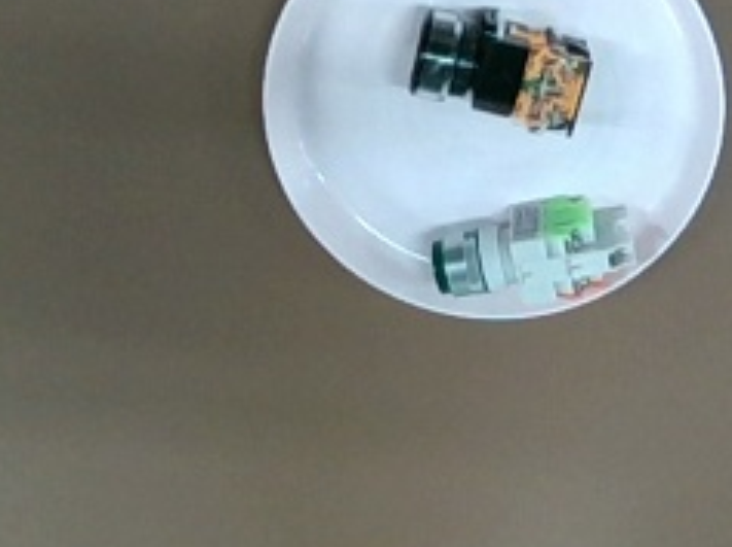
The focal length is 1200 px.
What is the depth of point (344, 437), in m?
0.561
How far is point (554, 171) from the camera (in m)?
0.504
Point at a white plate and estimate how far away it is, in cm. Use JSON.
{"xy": [381, 165], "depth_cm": 50.4}
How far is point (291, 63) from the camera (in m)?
0.479
